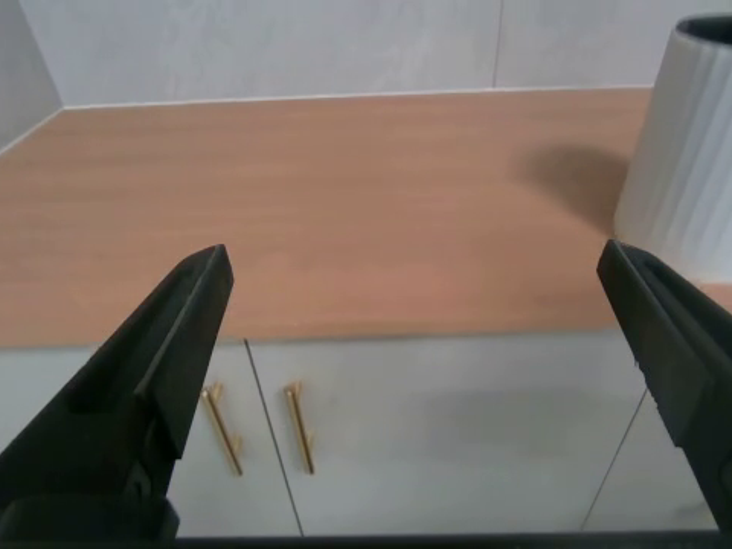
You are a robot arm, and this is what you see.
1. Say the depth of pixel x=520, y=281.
The camera is 0.464 meters from pixel x=520, y=281.
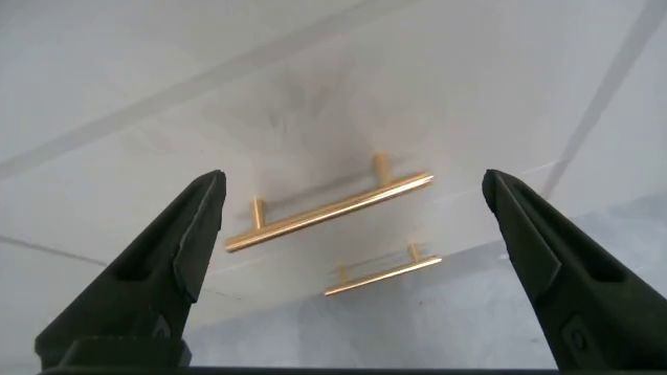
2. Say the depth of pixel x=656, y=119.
The camera is 0.324 meters from pixel x=656, y=119.
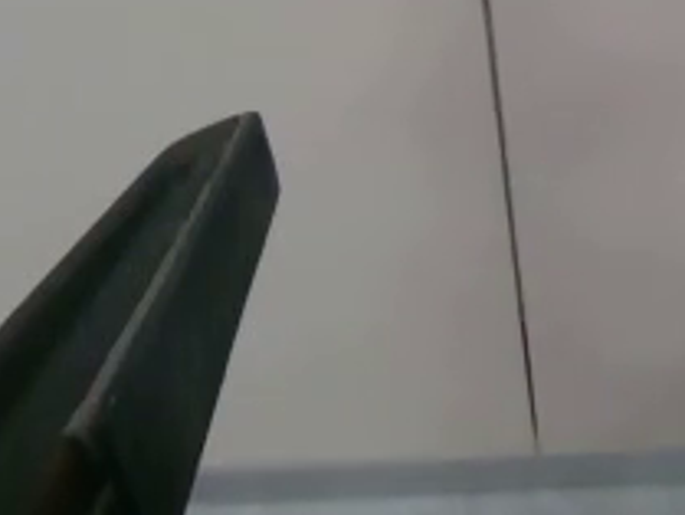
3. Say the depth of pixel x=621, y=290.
The camera is 0.661 meters from pixel x=621, y=290.
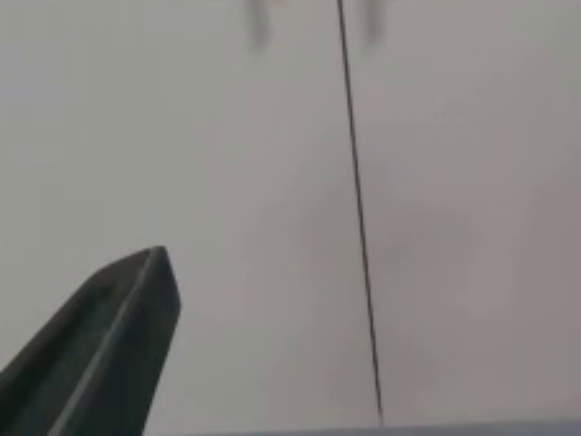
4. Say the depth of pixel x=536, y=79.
The camera is 0.627 meters from pixel x=536, y=79.
